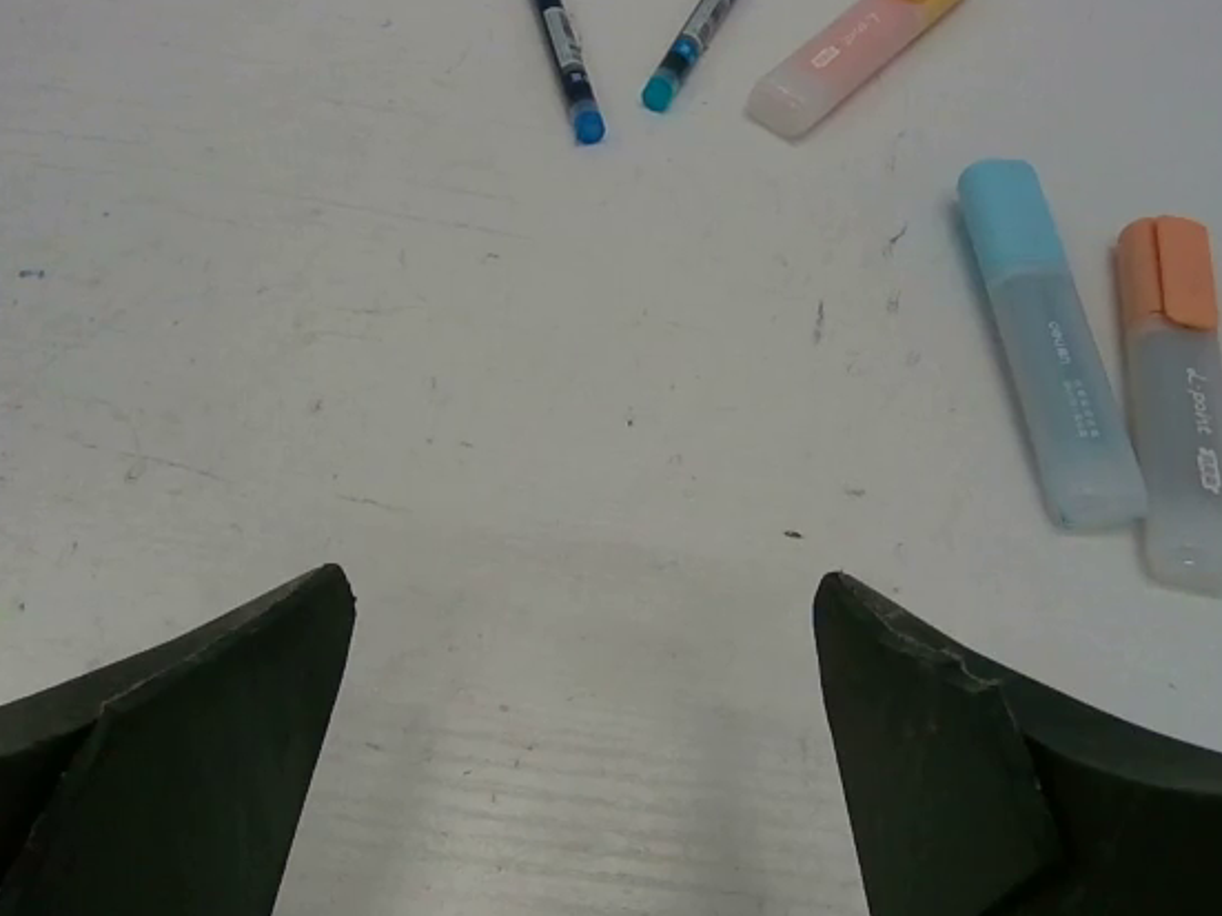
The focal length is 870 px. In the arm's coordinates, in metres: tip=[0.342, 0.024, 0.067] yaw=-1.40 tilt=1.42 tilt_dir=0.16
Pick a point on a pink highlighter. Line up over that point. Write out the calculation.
Pink highlighter: pixel (852, 49)
Where the gripper would land: (573, 691)
Error right in the image ≈ 0.086 m
Error up in the image ≈ 0.217 m
Image right, in the arm's axes = (cos(yaw), sin(yaw)) = (cos(-1.40), sin(-1.40)) = (0.170, -0.985)
Image up, in the arm's axes = (-sin(yaw), cos(yaw)) = (0.985, 0.170)
Move = error right × image right + error up × image up = 0.086 × (0.170, -0.985) + 0.217 × (0.985, 0.170) = (0.228, -0.048) m
New position = tip + move = (0.342, 0.024) + (0.228, -0.048) = (0.570, -0.024) m
Distance to move = √(0.228² + (-0.048)²) = 0.233 m
Lined up already (within 0.02 m)? 0.233 ≥ 0.02, so no
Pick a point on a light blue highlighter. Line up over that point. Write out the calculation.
Light blue highlighter: pixel (1090, 477)
Where the gripper would land: (573, 691)
Error right in the image ≈ 0.128 m
Error up in the image ≈ 0.055 m
Image right, in the arm's axes = (cos(yaw), sin(yaw)) = (cos(-1.40), sin(-1.40)) = (0.170, -0.985)
Image up, in the arm's axes = (-sin(yaw), cos(yaw)) = (0.985, 0.170)
Move = error right × image right + error up × image up = 0.128 × (0.170, -0.985) + 0.055 × (0.985, 0.170) = (0.076, -0.117) m
New position = tip + move = (0.342, 0.024) + (0.076, -0.117) = (0.418, -0.093) m
Distance to move = √(0.076² + (-0.117)²) = 0.140 m
Lined up already (within 0.02 m)? 0.140 ≥ 0.02, so no
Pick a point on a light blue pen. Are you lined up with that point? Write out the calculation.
Light blue pen: pixel (699, 27)
Where the gripper would land: (573, 691)
Error right in the image ≈ 0.036 m
Error up in the image ≈ 0.230 m
Image right, in the arm's axes = (cos(yaw), sin(yaw)) = (cos(-1.40), sin(-1.40)) = (0.170, -0.985)
Image up, in the arm's axes = (-sin(yaw), cos(yaw)) = (0.985, 0.170)
Move = error right × image right + error up × image up = 0.036 × (0.170, -0.985) + 0.230 × (0.985, 0.170) = (0.233, 0.004) m
New position = tip + move = (0.342, 0.024) + (0.233, 0.004) = (0.575, 0.028) m
Distance to move = √(0.233² + 0.004²) = 0.233 m
Lined up (within 0.02 m)? 0.233 ≥ 0.02, so no
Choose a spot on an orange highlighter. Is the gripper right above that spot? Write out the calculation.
Orange highlighter: pixel (1198, 533)
Where the gripper would land: (573, 691)
Error right in the image ≈ 0.154 m
Error up in the image ≈ 0.040 m
Image right, in the arm's axes = (cos(yaw), sin(yaw)) = (cos(-1.40), sin(-1.40)) = (0.170, -0.985)
Image up, in the arm's axes = (-sin(yaw), cos(yaw)) = (0.985, 0.170)
Move = error right × image right + error up × image up = 0.154 × (0.170, -0.985) + 0.040 × (0.985, 0.170) = (0.066, -0.145) m
New position = tip + move = (0.342, 0.024) + (0.066, -0.145) = (0.408, -0.121) m
Distance to move = √(0.066² + (-0.145)²) = 0.159 m
Lined up (within 0.02 m)? 0.159 ≥ 0.02, so no
